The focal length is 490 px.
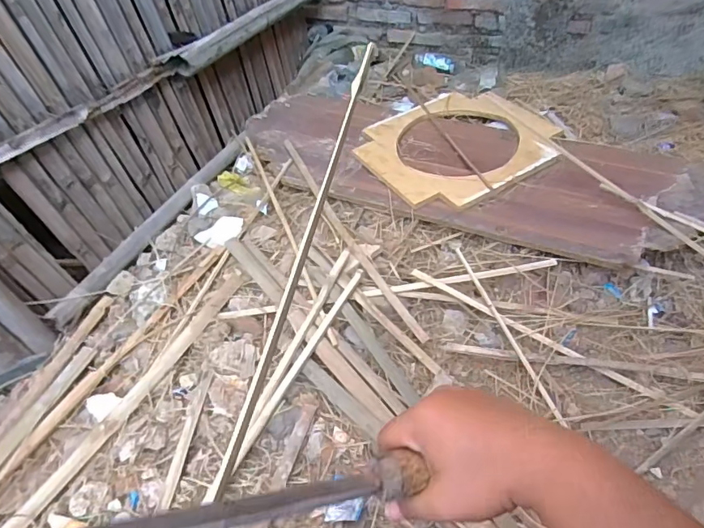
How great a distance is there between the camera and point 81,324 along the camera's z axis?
3.532 ft

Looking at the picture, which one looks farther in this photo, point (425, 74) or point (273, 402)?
point (425, 74)

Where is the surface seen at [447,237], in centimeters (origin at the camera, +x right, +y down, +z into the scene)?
(22.6, -6.2, 113.4)

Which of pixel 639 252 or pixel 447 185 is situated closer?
pixel 639 252

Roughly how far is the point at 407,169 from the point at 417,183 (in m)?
0.066

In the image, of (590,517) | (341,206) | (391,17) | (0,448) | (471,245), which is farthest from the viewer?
(391,17)

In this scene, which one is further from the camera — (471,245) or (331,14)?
(331,14)

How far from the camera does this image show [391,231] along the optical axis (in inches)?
46.67

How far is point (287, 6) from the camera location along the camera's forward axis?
1.532m

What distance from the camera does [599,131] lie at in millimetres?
1282

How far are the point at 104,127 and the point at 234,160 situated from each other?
1.280 ft

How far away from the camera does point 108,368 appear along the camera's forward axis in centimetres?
101.6

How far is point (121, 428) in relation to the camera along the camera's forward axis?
92.6cm

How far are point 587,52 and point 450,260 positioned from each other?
3.015 ft

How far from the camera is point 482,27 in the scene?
1.568 metres

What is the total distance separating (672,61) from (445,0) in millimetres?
731

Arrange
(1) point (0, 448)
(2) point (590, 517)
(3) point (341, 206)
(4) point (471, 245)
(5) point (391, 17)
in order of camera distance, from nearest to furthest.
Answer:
(2) point (590, 517)
(1) point (0, 448)
(4) point (471, 245)
(3) point (341, 206)
(5) point (391, 17)

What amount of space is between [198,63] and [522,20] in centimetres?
98.2

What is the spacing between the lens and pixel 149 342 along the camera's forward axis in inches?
41.49

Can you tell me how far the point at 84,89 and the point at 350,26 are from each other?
3.394 ft

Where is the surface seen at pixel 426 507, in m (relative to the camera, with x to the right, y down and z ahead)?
(0.050, 0.163, 0.324)

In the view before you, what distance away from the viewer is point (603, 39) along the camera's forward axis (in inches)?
56.90

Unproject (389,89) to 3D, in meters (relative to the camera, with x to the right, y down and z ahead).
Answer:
(0.126, -0.573, 1.607)
